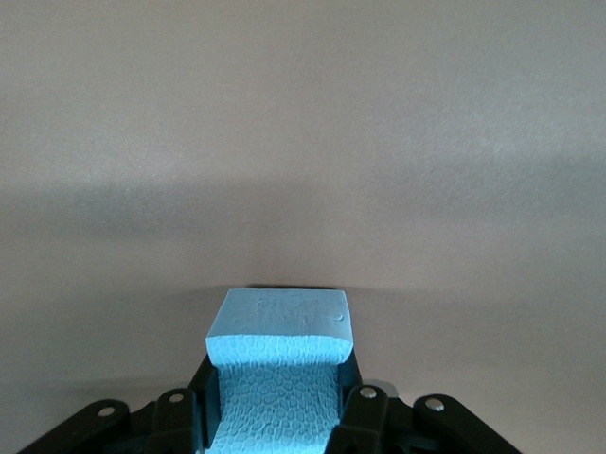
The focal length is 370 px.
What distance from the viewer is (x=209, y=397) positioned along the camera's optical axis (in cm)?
12.4

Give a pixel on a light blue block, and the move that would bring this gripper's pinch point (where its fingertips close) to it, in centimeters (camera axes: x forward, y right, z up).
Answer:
[279,359], offset (-2.4, 0.1, 0.9)

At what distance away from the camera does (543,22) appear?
177mm

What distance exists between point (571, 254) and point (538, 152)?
58mm

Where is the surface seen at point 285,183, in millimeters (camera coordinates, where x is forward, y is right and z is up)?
(195, -10, 24)

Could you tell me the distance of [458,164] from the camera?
0.19m

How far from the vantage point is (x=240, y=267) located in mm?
203

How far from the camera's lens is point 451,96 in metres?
0.18

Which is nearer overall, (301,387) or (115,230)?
(301,387)

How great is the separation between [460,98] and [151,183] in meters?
0.17

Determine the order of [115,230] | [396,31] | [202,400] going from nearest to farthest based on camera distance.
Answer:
[202,400] < [396,31] < [115,230]

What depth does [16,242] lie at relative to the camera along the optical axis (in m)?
0.21

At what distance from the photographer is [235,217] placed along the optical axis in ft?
0.65

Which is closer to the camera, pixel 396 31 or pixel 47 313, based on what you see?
pixel 396 31

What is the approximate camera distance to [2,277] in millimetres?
211

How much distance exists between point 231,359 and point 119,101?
0.485ft

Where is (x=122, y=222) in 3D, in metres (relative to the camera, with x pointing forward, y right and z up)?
(0.203, -0.102, 0.003)

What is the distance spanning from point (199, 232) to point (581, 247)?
0.20m
